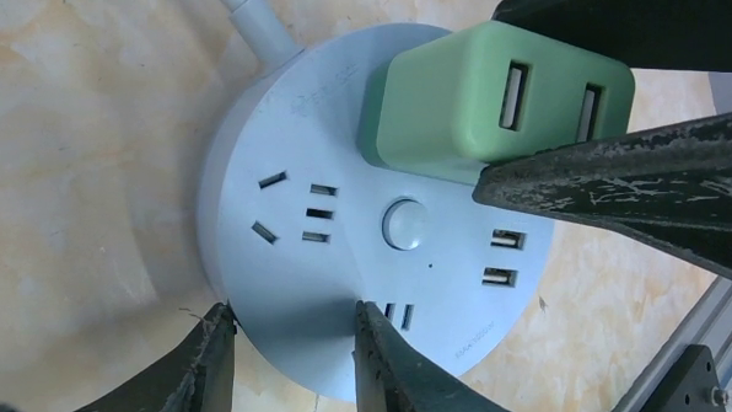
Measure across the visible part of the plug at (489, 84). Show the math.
True size ≈ 2.4 cm
Edge pixels: (470, 28), (514, 157)
Size in pixels = √((514 − 470)² + (157 − 28)²) = 136 px
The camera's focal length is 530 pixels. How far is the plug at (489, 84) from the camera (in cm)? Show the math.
Distance = focal length × true size / size in pixels = 530 × 2.4 / 136 = 9.4 cm
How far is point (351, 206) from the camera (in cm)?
14.4
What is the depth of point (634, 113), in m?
0.33
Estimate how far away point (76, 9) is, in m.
0.14
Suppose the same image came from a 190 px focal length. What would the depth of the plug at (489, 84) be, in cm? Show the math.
Distance = focal length × true size / size in pixels = 190 × 2.4 / 136 = 3.4 cm
